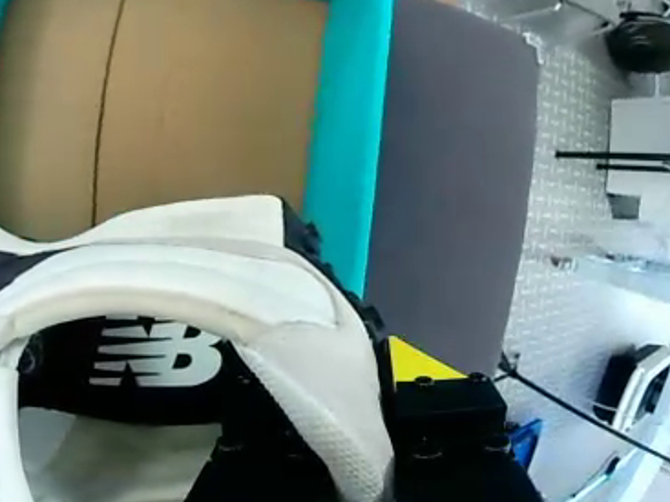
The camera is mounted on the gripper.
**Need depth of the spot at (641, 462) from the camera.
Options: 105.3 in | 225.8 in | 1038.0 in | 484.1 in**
105.3 in

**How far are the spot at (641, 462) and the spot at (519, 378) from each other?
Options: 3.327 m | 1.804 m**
3.327 m

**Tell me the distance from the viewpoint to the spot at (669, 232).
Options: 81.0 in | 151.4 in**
81.0 in

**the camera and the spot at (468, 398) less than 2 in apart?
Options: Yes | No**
No

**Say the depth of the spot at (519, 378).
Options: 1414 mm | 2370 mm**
1414 mm

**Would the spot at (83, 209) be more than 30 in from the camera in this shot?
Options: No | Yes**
No

